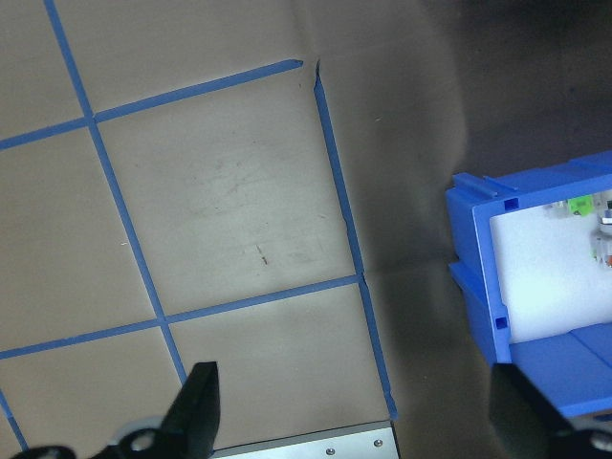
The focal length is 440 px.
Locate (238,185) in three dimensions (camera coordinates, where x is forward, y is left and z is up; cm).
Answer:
(47.6, 7.7, 4.7)

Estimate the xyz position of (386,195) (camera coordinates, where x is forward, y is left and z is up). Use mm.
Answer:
(470, -82, 37)

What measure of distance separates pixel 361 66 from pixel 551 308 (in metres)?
0.328

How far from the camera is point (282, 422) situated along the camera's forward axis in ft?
1.781

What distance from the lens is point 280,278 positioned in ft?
1.636

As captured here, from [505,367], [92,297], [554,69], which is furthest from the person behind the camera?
[92,297]

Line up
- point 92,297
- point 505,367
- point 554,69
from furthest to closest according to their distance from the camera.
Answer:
1. point 92,297
2. point 554,69
3. point 505,367

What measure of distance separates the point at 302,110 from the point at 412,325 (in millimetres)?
268

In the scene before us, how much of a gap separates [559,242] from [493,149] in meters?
0.121

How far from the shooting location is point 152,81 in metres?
0.454

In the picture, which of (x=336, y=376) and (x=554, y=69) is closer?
(x=554, y=69)

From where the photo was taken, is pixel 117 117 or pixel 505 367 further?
pixel 117 117

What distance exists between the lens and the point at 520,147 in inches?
17.76

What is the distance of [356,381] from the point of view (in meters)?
0.525

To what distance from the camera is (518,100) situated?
1.446ft

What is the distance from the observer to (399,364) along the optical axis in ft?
1.695

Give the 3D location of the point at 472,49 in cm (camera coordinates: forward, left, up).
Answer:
(43.2, -15.9, 17.6)

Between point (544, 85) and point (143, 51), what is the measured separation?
1.317 feet

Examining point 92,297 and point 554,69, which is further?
point 92,297

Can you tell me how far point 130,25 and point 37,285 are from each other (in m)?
0.311

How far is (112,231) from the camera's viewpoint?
49.5 cm

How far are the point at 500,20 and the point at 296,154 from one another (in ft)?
0.771

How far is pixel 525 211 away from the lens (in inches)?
18.01
